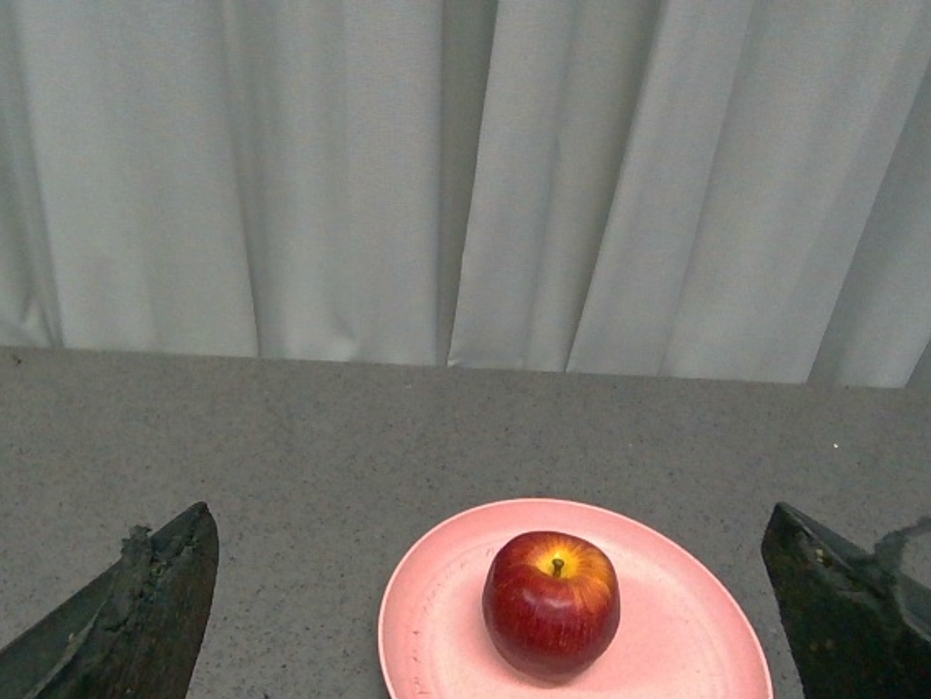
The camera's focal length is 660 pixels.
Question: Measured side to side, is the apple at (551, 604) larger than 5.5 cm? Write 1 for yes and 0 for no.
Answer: 1

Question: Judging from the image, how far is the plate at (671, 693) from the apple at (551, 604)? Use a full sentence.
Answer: A string stretched from the plate at (671, 693) to the apple at (551, 604) would measure 11 cm.

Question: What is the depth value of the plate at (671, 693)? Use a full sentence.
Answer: The distance between the lens and the plate at (671, 693) is 38 cm.

